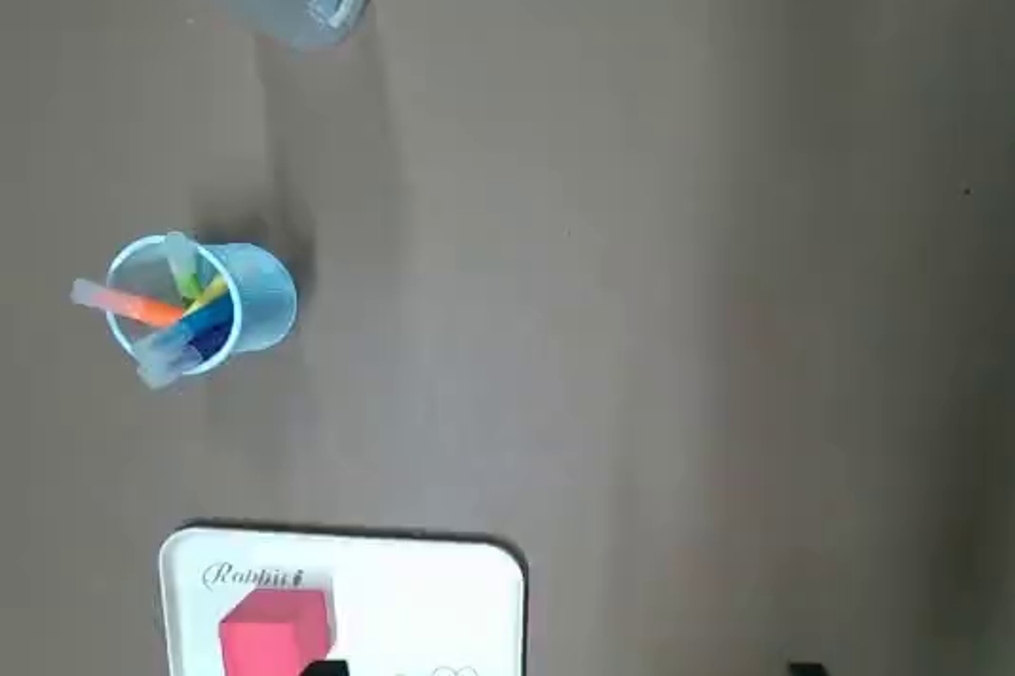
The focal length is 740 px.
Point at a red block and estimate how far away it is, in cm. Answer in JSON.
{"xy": [276, 642], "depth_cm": 57.3}
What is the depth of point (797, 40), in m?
0.526
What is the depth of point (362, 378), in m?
0.585
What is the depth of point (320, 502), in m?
0.610
